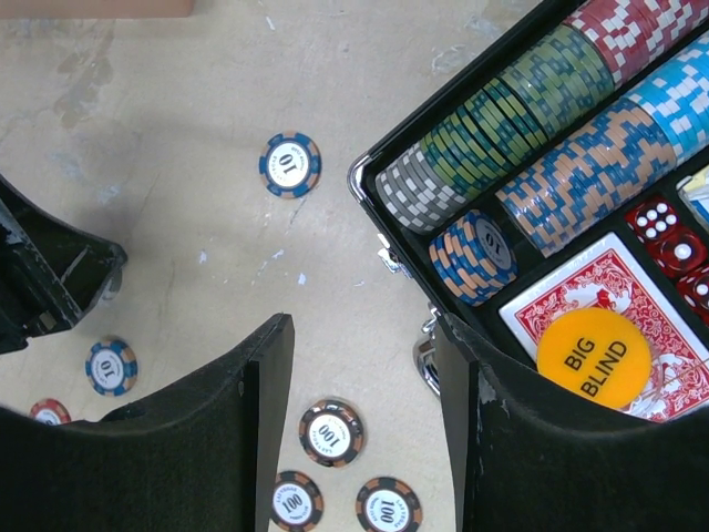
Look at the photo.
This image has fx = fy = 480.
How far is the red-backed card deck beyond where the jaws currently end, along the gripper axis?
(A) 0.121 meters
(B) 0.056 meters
B
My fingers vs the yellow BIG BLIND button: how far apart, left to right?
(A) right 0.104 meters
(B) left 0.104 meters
A
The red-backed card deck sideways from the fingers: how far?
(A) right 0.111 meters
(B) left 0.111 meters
A
